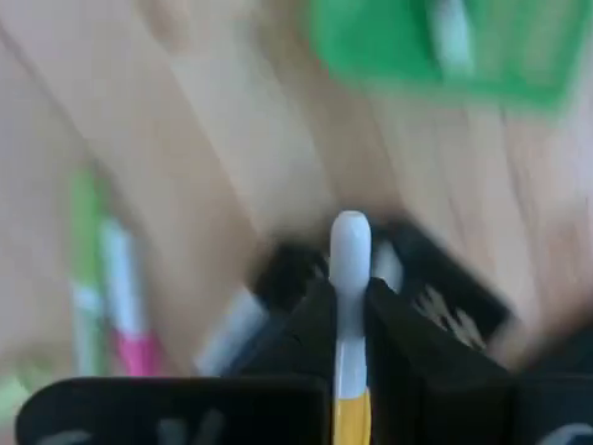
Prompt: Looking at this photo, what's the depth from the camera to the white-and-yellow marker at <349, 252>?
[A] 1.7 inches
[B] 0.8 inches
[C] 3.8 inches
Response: [C] 3.8 inches

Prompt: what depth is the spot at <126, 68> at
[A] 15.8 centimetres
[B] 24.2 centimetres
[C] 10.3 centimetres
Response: [A] 15.8 centimetres

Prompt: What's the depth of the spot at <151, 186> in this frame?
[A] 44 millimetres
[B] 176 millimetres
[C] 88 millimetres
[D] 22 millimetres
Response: [B] 176 millimetres

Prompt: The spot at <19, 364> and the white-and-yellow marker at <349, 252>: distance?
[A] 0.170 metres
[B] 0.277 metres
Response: [A] 0.170 metres

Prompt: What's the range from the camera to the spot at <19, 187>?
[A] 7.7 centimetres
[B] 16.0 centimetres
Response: [B] 16.0 centimetres

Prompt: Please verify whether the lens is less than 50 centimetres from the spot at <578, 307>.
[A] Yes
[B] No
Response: [A] Yes

